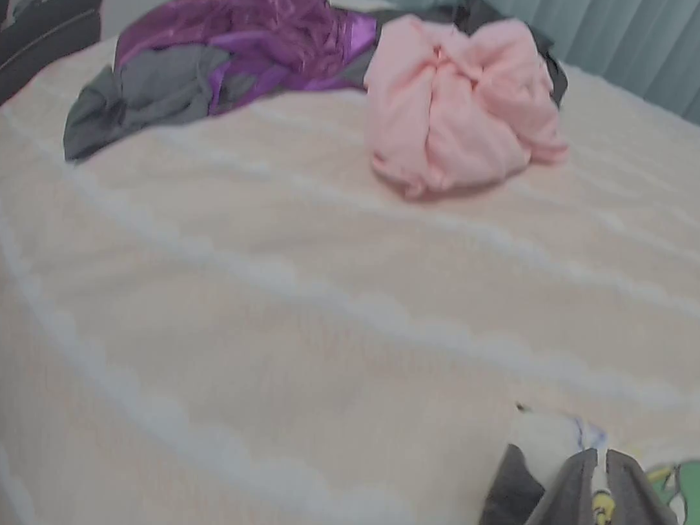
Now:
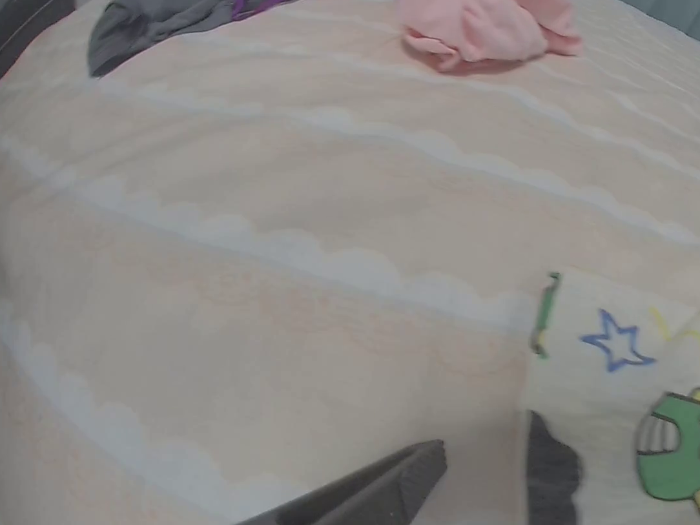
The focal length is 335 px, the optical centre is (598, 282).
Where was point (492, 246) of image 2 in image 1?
[433, 447]
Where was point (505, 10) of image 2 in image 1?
[476, 129]
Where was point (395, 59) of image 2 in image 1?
[361, 183]
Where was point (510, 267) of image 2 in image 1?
[452, 475]
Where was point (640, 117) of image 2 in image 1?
[625, 237]
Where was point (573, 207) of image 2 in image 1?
[532, 385]
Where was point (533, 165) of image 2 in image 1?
[491, 328]
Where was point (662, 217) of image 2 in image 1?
[639, 378]
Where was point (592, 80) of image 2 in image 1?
[575, 195]
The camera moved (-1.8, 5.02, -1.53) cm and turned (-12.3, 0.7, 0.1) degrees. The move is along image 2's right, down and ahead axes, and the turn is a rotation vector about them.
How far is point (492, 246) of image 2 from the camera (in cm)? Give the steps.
Match in image 1: (433, 447)
Lens distortion: too large to triangulate
Depth ≈ 13.1 cm
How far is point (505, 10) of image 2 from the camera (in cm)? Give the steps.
Match in image 1: (476, 129)
Lens distortion: too large to triangulate
Depth ≈ 19.1 cm
